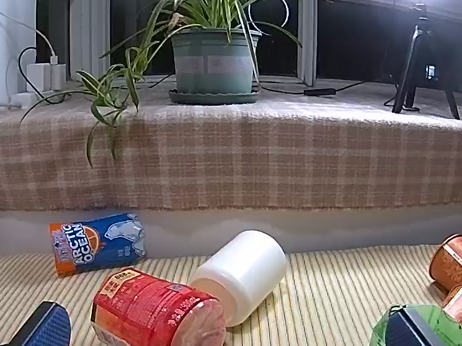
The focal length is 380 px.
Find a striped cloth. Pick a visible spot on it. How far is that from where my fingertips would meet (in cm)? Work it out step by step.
Where the fingertips would meet: at (224, 299), depth ≈ 13.1 cm
Striped cloth: at (282, 150), depth ≈ 49.7 cm
Forward = object depth - fingertip depth = 49.7 - 13.1 = 36.6 cm
Right of the fingertips ≈ 7.6 cm
Down from the fingertips ≈ -10.0 cm
Straight-line distance = √(forward² + right² + down²) = √(36.6² + 7.6² + (-10.0)²) = 38.7 cm
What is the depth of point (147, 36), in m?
0.444
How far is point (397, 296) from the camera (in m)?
0.419
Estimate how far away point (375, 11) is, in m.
1.150
